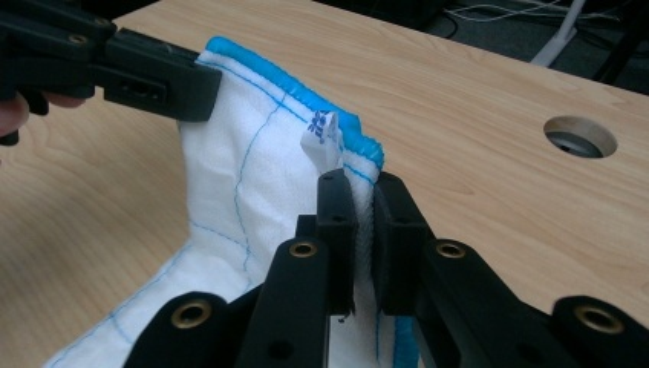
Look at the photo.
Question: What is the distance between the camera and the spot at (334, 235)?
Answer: ~74 millimeters

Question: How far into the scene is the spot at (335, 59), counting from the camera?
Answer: ~354 millimeters

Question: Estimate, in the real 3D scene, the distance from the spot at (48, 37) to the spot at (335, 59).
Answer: ~281 millimeters

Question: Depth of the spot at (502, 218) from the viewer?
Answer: ~214 millimeters

